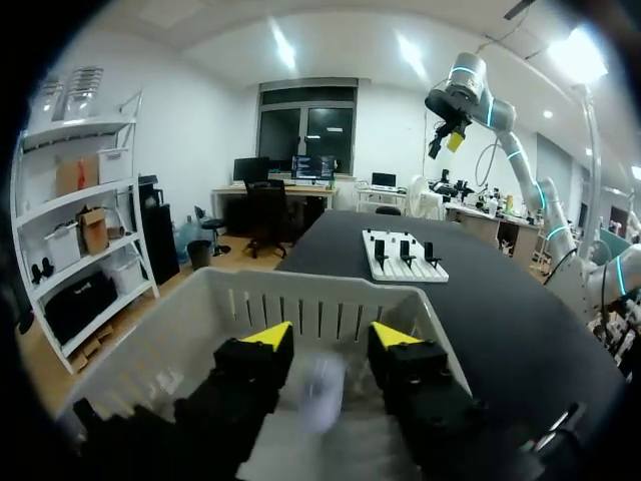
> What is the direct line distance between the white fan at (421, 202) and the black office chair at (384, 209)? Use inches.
Approximately 34.8 inches
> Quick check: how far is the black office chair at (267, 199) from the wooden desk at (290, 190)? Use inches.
Approximately 15.1 inches
